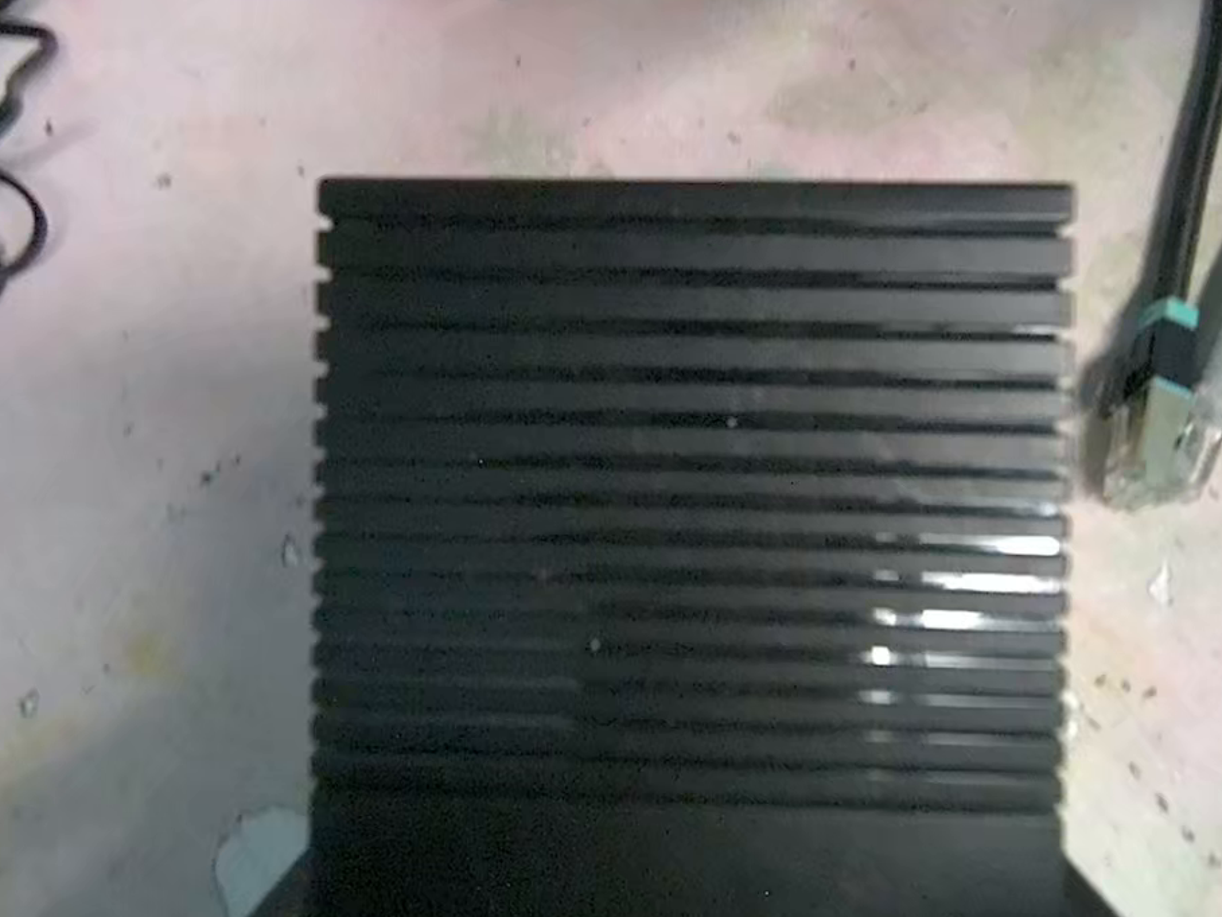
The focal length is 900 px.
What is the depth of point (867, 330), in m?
0.076
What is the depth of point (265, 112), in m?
0.194
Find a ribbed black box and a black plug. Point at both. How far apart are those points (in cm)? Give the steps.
Ribbed black box: pixel (689, 478), depth ≈ 7.6 cm
Black plug: pixel (1174, 353), depth ≈ 18.4 cm
Difference across the image ≈ 10.2 cm
Depth difference = 18.4 − 7.6 = 10.8 cm
Distance = √(difference across the image² + depth difference²) = √(10.2² + 10.8²) = 14.9 cm
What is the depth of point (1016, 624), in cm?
7.5
